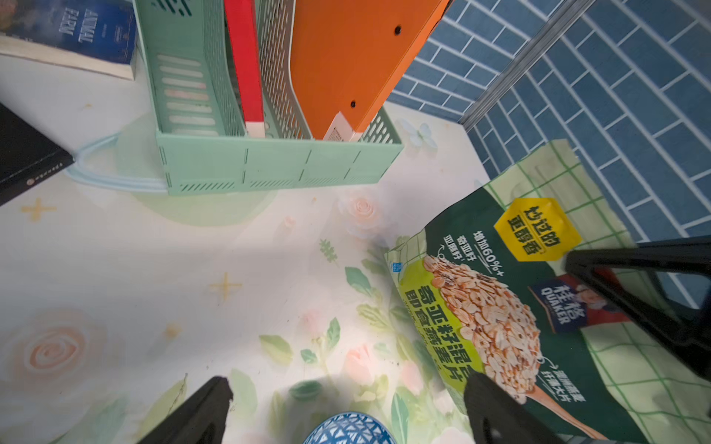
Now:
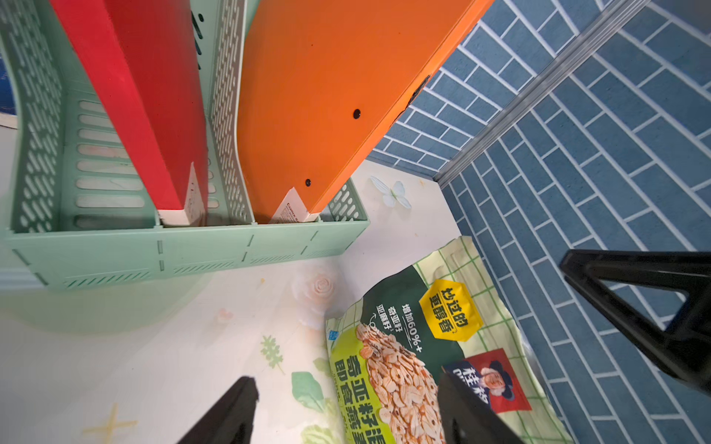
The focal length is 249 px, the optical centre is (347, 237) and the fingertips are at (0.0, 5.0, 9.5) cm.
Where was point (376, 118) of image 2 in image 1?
[414, 31]
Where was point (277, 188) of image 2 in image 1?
[325, 114]
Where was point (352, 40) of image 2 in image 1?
out of view
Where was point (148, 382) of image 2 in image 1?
[244, 261]
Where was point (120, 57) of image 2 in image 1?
out of view
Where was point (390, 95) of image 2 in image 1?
[428, 7]
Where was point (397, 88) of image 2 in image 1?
out of view
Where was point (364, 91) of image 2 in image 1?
[404, 8]
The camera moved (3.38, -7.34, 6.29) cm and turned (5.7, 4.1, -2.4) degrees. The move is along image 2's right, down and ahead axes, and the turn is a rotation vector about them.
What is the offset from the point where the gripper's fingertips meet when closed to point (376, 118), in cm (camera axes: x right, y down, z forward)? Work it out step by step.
Same point in image 1: (414, 31)
Lens distortion: small, but non-square pixels can throw off triangulation
Estimated depth ≈ 21.9 cm
Right of the camera ≈ 2.5 cm
Down from the camera ≈ -9.8 cm
Offset = (right, down, depth) − fingertips = (2.5, -9.8, 21.9) − (0.0, 5.0, 9.5) = (2.5, -14.8, 12.4) cm
Would the fingertips close on that exact spot? no
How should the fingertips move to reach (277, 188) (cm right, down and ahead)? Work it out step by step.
Same point in image 1: (325, 114)
Lens distortion: small, but non-square pixels can throw off triangulation
Estimated depth ≈ 31.7 cm
Right of the camera ≈ -9.0 cm
Down from the camera ≈ -5.8 cm
Offset = (right, down, depth) − fingertips = (-9.0, -5.8, 31.7) − (0.0, 5.0, 9.5) = (-9.0, -10.8, 22.2) cm
Would the fingertips close on that exact spot? no
